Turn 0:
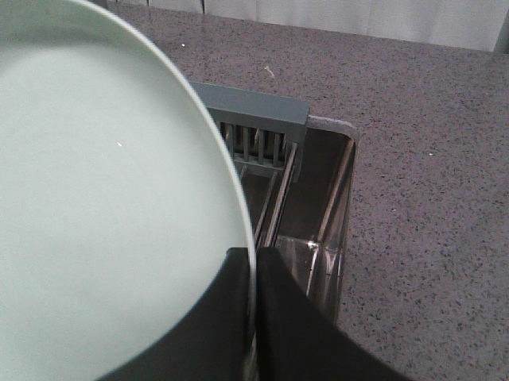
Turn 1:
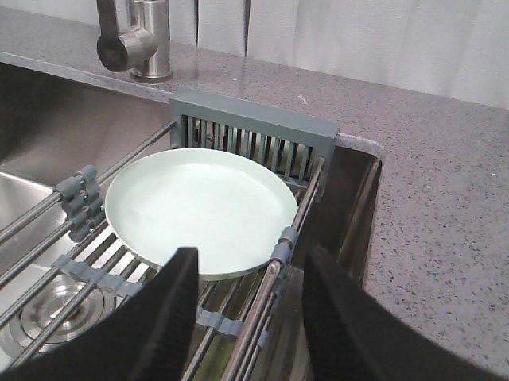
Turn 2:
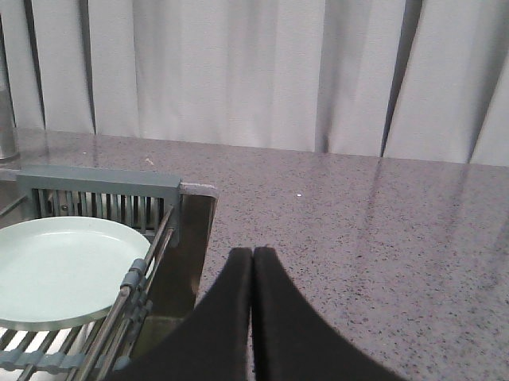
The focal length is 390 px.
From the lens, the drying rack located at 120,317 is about 0.302 m away.
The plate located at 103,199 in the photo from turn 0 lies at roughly 0.153 m from the camera.
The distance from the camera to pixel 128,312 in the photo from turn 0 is 0.149 m.
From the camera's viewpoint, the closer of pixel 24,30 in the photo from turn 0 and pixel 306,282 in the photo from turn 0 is pixel 24,30 in the photo from turn 0.
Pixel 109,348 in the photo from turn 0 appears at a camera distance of 0.149 m.
